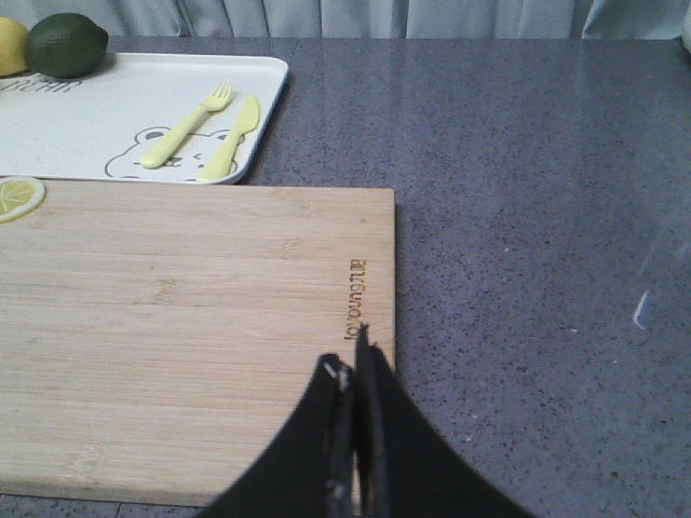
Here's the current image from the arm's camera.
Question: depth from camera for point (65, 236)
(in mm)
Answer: Around 374mm.

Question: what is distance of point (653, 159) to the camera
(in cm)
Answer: Around 47.2cm.

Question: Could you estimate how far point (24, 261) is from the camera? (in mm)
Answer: Around 355mm.

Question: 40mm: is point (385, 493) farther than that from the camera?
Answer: Yes.

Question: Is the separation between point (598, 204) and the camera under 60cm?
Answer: Yes.

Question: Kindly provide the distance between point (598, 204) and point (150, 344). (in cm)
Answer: Around 34.4cm.

